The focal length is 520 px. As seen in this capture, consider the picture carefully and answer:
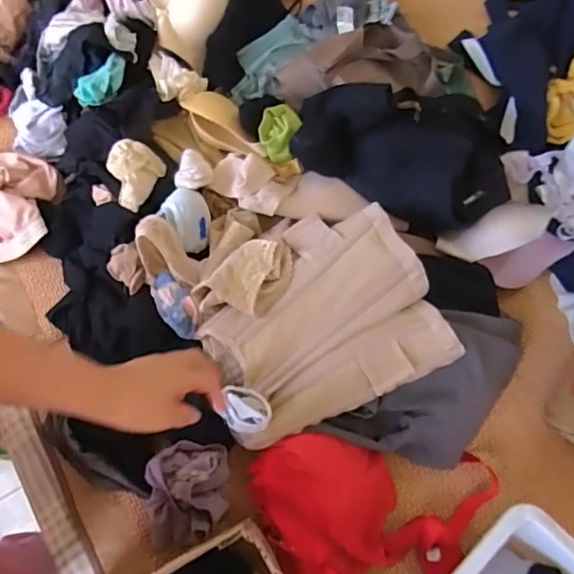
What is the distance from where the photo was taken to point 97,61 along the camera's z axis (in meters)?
0.737

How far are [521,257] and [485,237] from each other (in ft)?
0.284

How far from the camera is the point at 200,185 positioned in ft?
2.270

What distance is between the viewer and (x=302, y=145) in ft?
2.201

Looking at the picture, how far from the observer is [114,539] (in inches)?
24.88

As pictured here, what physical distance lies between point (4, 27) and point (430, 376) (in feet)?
2.701

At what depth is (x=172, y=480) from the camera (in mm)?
618

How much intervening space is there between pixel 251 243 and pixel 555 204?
1.477 feet

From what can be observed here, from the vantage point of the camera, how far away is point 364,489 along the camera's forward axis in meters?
0.629

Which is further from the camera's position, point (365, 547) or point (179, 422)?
point (365, 547)

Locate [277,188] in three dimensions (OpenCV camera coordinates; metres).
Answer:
(-0.013, -0.134, 0.702)

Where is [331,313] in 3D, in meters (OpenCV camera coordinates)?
(0.054, 0.033, 0.629)

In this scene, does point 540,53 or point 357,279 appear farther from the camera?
point 540,53

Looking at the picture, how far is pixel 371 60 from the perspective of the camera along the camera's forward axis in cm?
76.2

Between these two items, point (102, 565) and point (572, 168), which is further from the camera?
point (572, 168)

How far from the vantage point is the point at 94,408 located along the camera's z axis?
1.433 feet

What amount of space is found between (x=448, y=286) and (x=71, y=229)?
21.32 inches

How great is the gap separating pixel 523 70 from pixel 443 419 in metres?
0.582

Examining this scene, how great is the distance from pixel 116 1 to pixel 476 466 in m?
0.861

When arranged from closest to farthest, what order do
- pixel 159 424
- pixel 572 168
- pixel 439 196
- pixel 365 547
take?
pixel 159 424
pixel 365 547
pixel 439 196
pixel 572 168

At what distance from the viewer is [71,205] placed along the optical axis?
77.2cm

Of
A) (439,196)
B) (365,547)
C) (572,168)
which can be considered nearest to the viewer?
(365,547)

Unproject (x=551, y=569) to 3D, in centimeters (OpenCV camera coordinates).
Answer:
(28.9, 30.8, 56.3)
